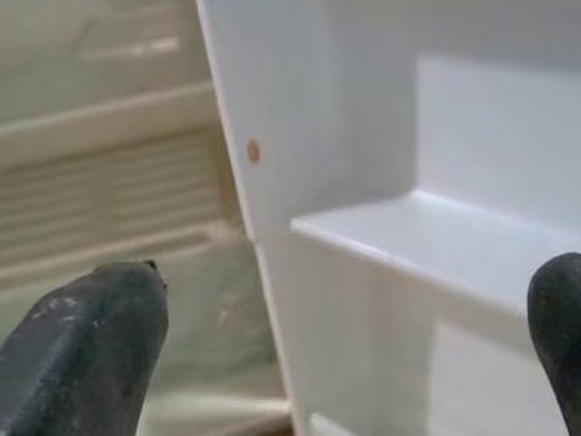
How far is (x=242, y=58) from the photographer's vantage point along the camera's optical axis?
0.366 m

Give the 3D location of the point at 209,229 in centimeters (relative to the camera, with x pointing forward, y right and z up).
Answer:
(60.8, -8.3, -1.3)

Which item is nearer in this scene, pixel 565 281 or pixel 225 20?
pixel 565 281

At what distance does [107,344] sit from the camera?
0.075 metres

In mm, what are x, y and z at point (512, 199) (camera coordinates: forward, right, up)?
(342, 131, 11)

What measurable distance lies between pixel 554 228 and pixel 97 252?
1.431 feet

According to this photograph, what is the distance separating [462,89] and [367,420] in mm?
329

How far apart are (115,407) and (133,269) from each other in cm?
2.4

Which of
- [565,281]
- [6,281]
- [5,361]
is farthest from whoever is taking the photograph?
[6,281]

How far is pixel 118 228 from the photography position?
0.628 m

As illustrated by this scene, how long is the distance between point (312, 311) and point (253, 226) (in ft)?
0.301

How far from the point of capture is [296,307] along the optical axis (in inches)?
17.67

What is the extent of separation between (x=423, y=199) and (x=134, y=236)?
0.336 m

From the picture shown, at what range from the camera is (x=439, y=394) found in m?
0.454

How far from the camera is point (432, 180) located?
0.378 metres

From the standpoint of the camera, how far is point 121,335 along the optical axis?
0.266 ft

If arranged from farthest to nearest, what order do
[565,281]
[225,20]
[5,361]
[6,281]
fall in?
[6,281] > [225,20] > [565,281] > [5,361]

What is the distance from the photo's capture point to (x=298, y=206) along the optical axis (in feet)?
1.365

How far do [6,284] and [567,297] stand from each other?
1.968ft

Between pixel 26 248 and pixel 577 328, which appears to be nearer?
pixel 577 328

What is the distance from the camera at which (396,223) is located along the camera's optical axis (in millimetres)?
376

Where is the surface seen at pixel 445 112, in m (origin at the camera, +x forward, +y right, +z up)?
(0.348, 0.091, 0.061)

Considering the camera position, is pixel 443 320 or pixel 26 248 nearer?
pixel 443 320
